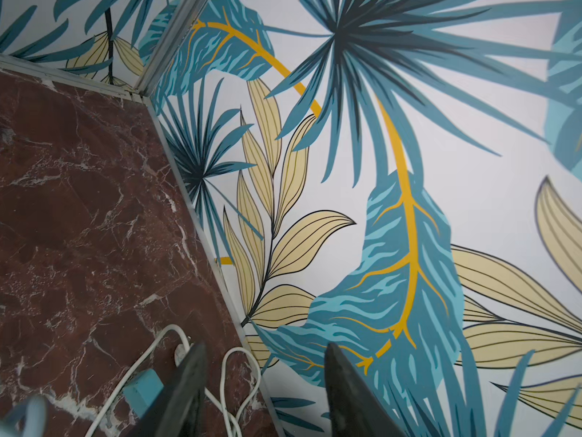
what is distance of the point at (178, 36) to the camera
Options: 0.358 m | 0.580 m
0.580 m
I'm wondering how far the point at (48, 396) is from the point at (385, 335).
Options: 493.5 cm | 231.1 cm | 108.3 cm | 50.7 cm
50.7 cm
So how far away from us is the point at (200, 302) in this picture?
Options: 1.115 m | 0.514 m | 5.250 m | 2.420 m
0.514 m
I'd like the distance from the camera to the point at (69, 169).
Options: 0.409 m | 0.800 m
0.409 m
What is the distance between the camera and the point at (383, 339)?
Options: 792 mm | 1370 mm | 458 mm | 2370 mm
458 mm
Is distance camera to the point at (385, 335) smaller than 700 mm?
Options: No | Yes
Yes
